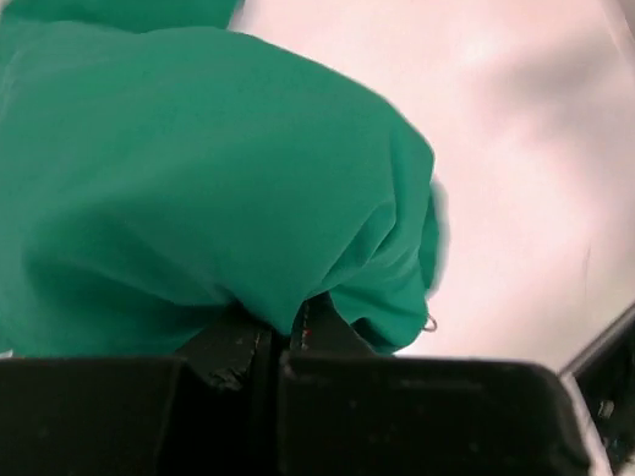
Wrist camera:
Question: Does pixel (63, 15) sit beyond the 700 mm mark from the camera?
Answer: nope

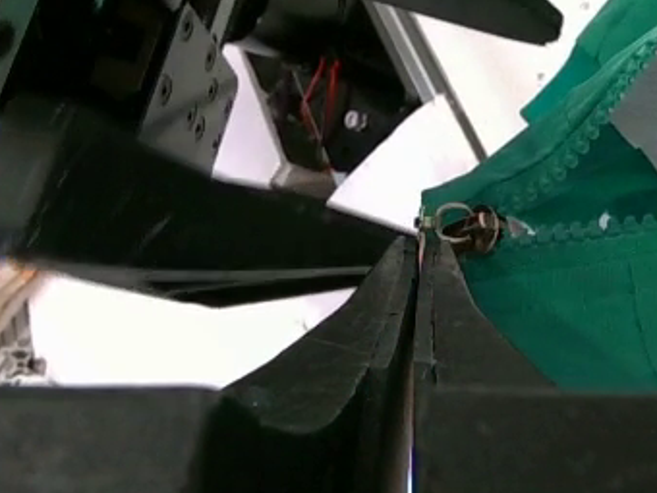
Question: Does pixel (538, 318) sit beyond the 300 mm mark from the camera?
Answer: nope

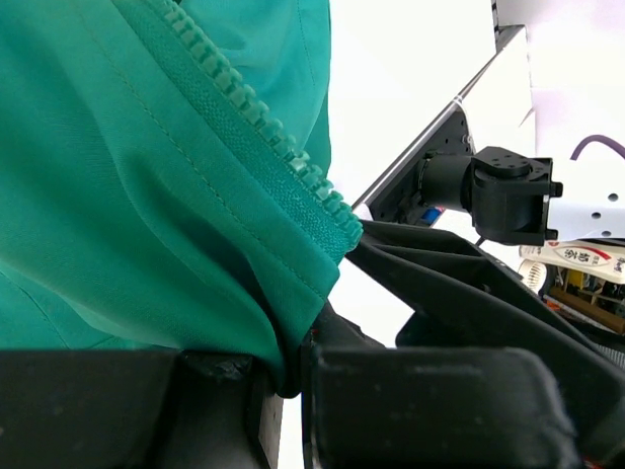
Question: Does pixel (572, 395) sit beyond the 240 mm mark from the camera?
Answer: nope

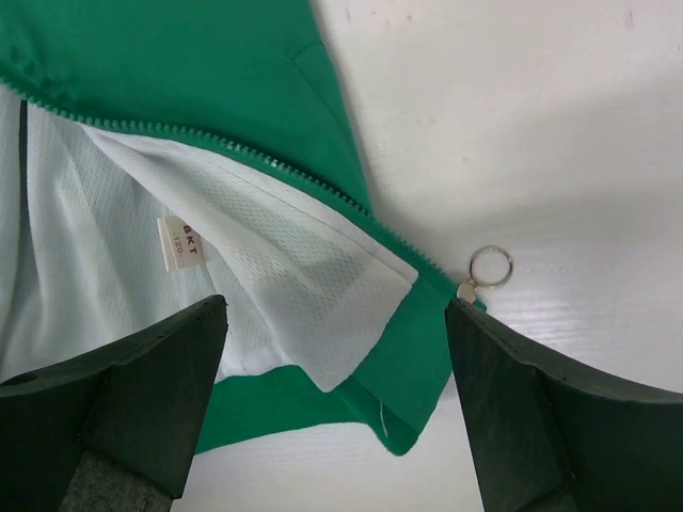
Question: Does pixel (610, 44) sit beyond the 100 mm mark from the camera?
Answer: yep

